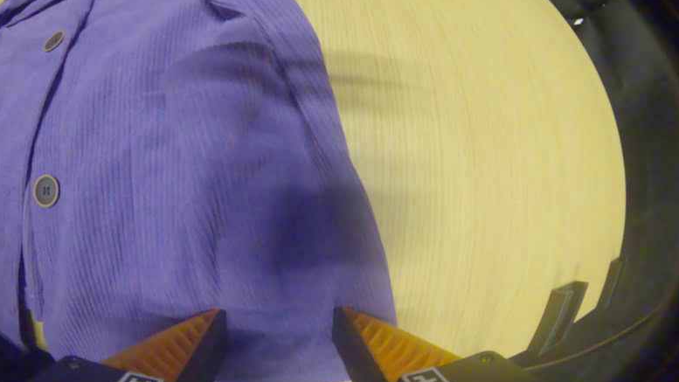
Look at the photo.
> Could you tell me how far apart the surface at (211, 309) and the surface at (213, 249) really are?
Around 4 centimeters.
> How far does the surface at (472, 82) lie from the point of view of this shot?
Around 18 centimeters.
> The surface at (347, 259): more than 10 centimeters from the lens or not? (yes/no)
Yes.
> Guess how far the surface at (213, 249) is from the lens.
Around 12 centimeters.
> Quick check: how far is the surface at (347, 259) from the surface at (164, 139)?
Around 12 centimeters.
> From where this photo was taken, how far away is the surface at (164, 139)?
Around 12 centimeters.
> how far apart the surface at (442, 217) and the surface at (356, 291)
Around 7 centimeters.
